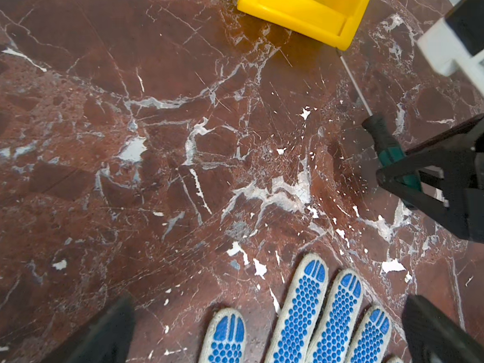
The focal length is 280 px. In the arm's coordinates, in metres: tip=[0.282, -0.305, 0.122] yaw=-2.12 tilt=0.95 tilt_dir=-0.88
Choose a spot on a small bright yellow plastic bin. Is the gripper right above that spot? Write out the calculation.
Small bright yellow plastic bin: at (302, 17)
Spot straight below the gripper: (202, 297)
Gap right in the image ≈ 0.063 m
Gap up in the image ≈ 0.220 m
Image right, in the arm's axes = (cos(yaw), sin(yaw)) = (cos(-2.12), sin(-2.12)) = (-0.522, -0.853)
Image up, in the arm's axes = (-sin(yaw), cos(yaw)) = (0.853, -0.522)
Move = gap right · image right + gap up · image up = 0.063 · (-0.522, -0.853) + 0.220 · (0.853, -0.522) = (0.155, -0.169) m
New position = tip + move = (0.282, -0.305) + (0.155, -0.169) = (0.437, -0.474) m
Distance to move = √(0.155² + (-0.169)²) = 0.229 m
Lined up (within 0.02 m)? 0.229 ≥ 0.02, so no
